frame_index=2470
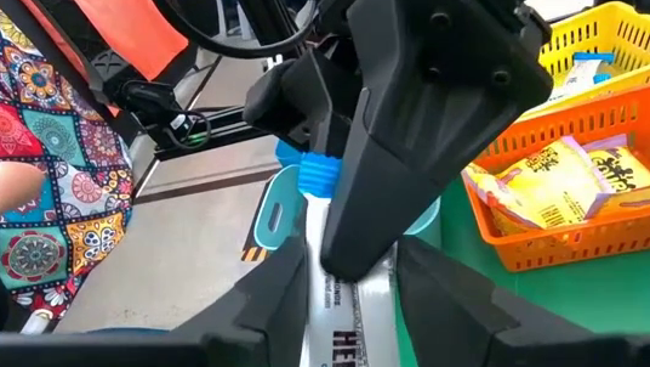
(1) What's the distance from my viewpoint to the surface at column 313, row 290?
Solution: About 3.8 in.
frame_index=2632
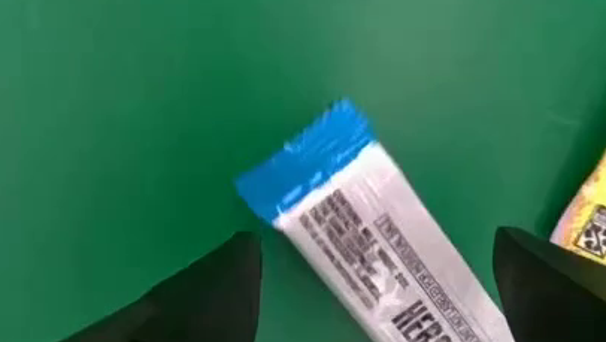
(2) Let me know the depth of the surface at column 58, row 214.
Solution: Approximately 4.4 in.
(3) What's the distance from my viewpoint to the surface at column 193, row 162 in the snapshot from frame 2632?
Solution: Roughly 4.5 in.
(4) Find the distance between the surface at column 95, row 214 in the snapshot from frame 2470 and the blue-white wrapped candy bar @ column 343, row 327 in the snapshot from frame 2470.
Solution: Estimated: 88.5 in.
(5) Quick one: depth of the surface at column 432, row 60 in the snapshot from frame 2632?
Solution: It's roughly 4.5 in from the lens.
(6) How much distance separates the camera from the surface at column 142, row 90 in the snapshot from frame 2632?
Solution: Somewhere near 4.3 in.
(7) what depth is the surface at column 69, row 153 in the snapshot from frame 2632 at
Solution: Somewhere near 4.4 in.
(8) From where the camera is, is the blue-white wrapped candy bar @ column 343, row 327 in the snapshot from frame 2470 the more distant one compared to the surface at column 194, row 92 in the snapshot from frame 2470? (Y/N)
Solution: N
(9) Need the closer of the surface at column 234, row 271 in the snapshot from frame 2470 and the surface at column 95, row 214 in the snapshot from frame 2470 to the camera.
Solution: The nearer one is the surface at column 234, row 271 in the snapshot from frame 2470.
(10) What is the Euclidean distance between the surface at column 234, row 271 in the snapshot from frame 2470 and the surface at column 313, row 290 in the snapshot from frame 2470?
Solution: They're about 58.8 in apart.
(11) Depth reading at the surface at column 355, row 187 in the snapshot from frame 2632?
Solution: Around 4.3 in.
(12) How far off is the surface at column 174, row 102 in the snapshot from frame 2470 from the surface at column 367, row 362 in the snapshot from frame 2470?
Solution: They're about 22.7 in apart.
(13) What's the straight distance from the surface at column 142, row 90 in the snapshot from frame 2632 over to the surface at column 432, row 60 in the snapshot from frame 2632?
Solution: It comes to 2.6 in.
